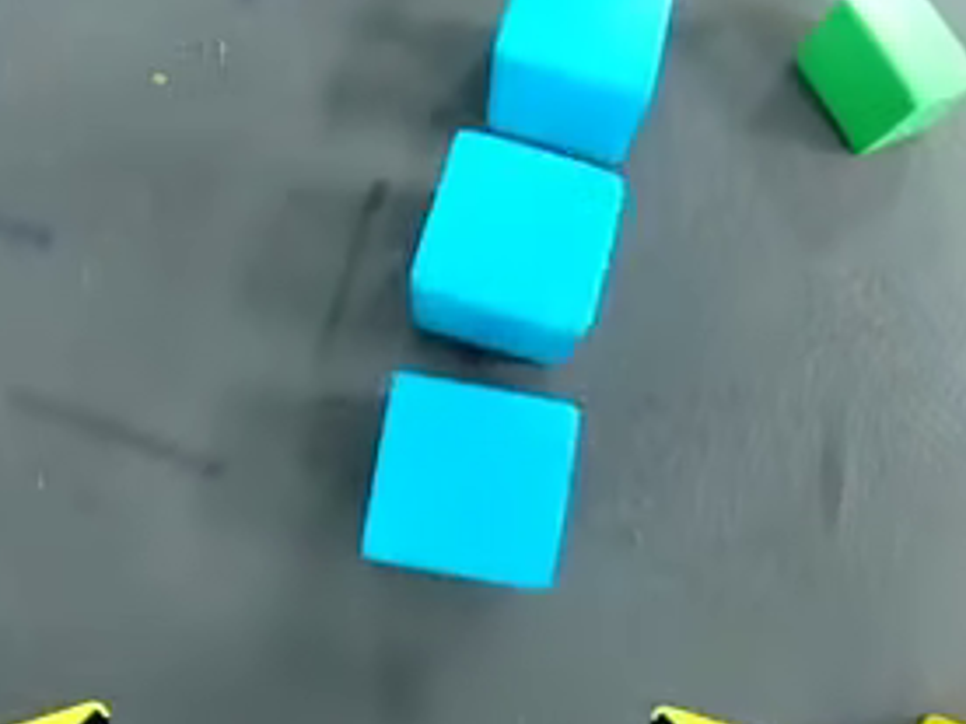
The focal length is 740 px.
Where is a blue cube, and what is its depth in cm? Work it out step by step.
Pixel: (477, 459)
Edges: (375, 464), (568, 499)
Apparent size = √((568 - 375)² + (499 - 464)²) = 196 px
Real size ≈ 3.1 cm
Distance from the camera = focal length × real size / apparent size = 740 × 3.1 / 196 = 11.7 cm
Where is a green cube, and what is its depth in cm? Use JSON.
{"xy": [883, 57], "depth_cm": 11.3}
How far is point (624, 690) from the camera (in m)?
0.138
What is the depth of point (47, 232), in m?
0.153
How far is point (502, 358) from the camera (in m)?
0.144
